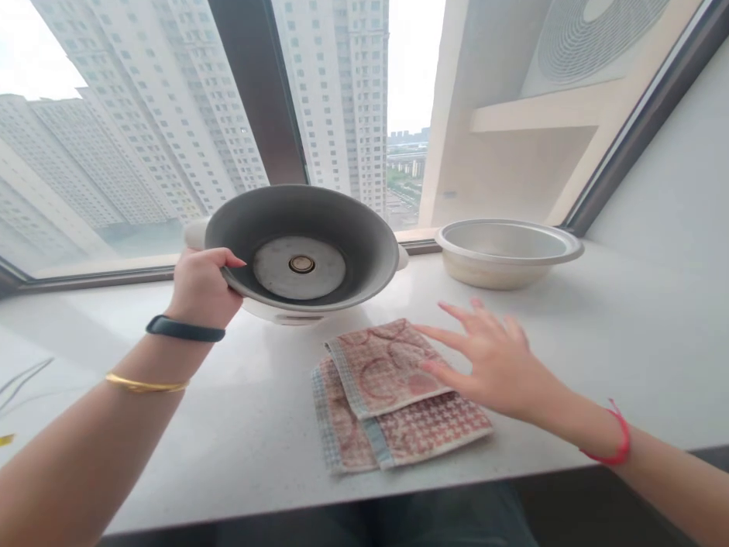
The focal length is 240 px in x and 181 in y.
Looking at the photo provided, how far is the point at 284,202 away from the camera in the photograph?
0.31 metres

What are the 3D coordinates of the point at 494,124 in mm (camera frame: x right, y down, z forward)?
(535, -818, 1027)

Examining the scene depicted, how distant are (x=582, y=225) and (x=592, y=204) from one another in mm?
71

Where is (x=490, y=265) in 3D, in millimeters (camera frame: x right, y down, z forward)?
(214, -17, 428)

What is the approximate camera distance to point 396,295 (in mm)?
731

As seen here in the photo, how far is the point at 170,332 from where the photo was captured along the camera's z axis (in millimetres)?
195

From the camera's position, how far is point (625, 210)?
561mm

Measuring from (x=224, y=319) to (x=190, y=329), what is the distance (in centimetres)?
3.0

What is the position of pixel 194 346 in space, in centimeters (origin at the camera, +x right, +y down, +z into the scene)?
(-15.8, 9.0, 21.2)

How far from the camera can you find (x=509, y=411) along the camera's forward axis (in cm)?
21.6

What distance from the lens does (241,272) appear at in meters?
0.33

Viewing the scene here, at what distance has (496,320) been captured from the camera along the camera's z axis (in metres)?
0.30

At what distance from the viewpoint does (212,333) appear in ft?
0.72

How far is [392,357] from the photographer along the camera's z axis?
334 mm
